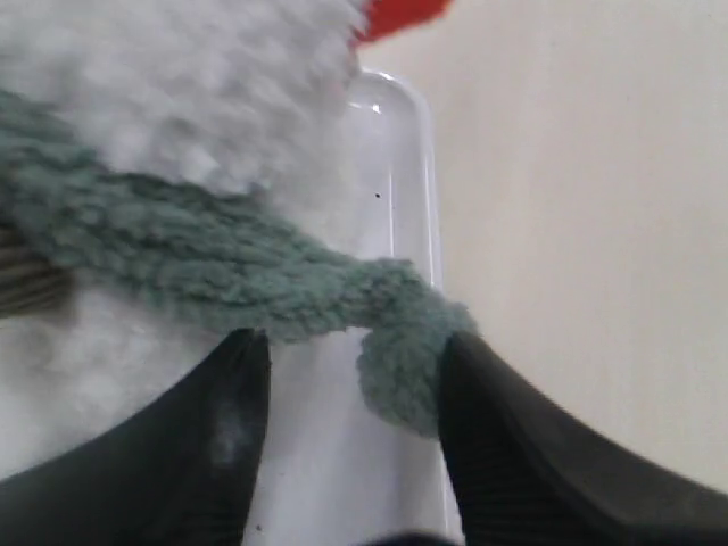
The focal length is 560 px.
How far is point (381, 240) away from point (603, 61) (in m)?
0.196

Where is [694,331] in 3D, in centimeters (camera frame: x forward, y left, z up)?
(26.0, -15.3, -3.9)

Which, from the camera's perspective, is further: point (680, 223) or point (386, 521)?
point (680, 223)

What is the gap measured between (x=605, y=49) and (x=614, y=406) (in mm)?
224

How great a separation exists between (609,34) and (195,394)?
36.1 cm

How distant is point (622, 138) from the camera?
1.028 ft

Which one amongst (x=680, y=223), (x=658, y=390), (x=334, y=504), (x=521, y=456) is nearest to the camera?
(x=521, y=456)

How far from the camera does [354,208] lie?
10.23 inches

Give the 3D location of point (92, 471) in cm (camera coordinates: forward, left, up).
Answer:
(6.2, 2.9, -2.4)

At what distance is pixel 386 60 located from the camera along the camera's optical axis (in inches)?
12.25

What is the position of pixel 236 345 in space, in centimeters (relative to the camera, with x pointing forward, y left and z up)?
(10.3, 2.3, -1.8)

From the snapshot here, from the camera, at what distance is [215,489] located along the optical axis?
0.081 metres

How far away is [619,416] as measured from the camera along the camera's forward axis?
23.4cm

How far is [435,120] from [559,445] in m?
0.240

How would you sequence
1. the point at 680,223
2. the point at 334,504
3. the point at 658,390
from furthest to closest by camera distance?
the point at 680,223
the point at 658,390
the point at 334,504

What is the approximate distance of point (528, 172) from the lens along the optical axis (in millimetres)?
290

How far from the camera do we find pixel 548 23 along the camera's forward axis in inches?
13.84

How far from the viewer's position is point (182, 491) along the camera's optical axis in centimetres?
6.3

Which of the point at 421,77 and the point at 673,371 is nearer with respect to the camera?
the point at 673,371

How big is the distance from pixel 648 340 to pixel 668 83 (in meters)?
0.176

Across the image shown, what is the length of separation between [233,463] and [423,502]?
13.1 centimetres

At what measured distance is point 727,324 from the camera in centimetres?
26.4
